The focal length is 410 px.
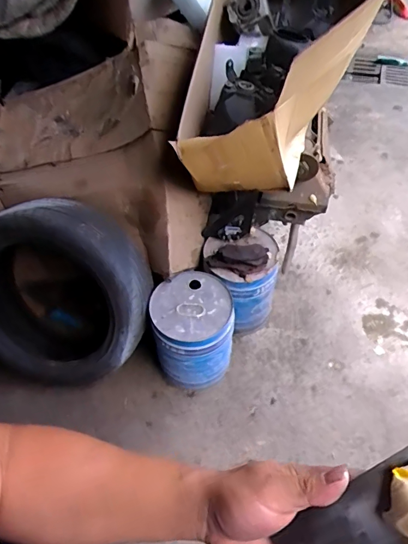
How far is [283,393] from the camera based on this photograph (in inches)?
57.31

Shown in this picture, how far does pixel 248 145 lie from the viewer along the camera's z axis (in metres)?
1.058

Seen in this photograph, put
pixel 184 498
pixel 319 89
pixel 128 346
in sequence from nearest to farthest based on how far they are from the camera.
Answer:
1. pixel 184 498
2. pixel 319 89
3. pixel 128 346

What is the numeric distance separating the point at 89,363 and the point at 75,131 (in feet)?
2.475

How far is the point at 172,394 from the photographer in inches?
57.81

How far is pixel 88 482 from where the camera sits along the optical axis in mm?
339

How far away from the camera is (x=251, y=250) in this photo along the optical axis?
136.0cm

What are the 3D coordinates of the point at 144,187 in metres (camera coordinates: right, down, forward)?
(-0.177, -0.249, 1.197)

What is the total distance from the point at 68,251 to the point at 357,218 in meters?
1.441

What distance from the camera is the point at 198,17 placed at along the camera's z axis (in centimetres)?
146.7

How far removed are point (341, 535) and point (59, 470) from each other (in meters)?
0.229

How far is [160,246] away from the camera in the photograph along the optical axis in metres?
1.277

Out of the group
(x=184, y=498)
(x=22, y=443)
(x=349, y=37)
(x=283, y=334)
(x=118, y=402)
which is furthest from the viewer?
(x=283, y=334)

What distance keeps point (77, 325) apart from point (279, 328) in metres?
0.829

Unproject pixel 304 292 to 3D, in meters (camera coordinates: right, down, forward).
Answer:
(0.433, 0.088, 1.745)

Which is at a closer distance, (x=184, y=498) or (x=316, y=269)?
(x=184, y=498)

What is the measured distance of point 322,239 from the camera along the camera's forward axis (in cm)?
198.2

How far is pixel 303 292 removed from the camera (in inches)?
68.61

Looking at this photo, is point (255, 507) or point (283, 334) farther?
point (283, 334)

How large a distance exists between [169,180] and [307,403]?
0.896 metres

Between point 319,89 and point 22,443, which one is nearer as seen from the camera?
point 22,443

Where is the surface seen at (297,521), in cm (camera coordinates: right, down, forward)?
(6.8, 18.2, 29.5)

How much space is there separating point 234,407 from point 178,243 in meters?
0.617
